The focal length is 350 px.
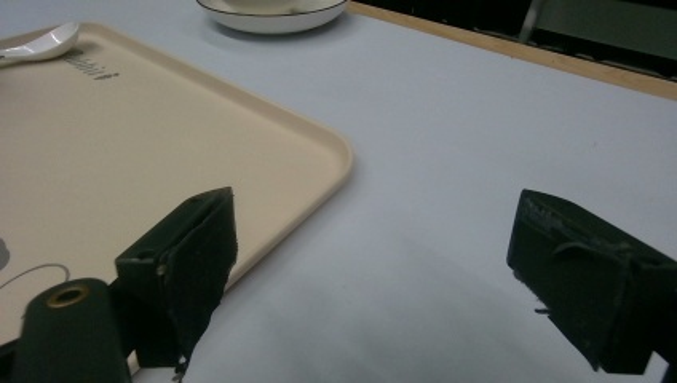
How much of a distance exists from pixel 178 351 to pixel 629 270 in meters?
0.09

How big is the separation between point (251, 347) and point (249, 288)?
29mm

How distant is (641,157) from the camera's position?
0.24 m

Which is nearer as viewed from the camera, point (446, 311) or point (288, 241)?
point (446, 311)

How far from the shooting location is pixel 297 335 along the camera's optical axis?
0.15m

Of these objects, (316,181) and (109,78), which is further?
(109,78)

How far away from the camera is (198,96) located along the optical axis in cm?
28.6

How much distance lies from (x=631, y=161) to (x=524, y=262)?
0.22 m

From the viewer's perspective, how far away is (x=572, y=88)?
0.31 metres

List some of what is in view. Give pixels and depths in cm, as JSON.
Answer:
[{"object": "spoon", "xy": [35, 43], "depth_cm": 33.1}, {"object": "tray", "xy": [120, 136], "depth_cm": 24.9}, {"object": "dark-rimmed plate", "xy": [272, 18], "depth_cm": 34.4}]

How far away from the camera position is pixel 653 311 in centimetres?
6.3

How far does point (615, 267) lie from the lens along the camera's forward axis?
0.06m

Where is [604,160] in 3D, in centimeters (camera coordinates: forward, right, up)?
(24.1, 18.6, 2.1)

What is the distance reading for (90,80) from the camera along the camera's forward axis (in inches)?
11.95

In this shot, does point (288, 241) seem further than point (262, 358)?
Yes

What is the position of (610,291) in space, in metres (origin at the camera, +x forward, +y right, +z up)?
(0.065, 0.052, -0.019)

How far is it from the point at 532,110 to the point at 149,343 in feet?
1.01

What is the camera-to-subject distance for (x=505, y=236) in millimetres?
192
